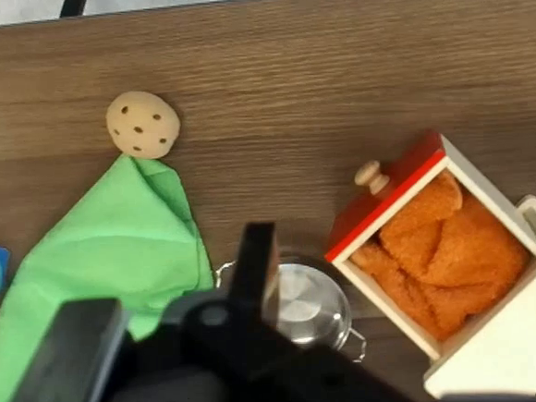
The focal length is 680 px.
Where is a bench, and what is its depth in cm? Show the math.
Position in the image: (351, 58)
Endpoints: (210, 3), (227, 260)
Apparent span = sqrt((227 - 210)^2 + (260 - 3)^2) = 258 px
True span: about 21.0 cm
Distance from the camera = focal length * true span / apparent span = 680 * 21.0 / 258 = 55.3 cm
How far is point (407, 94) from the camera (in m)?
0.525
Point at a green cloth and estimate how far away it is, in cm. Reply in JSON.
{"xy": [100, 273], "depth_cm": 57.0}
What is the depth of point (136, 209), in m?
0.533
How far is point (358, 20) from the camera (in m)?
0.509
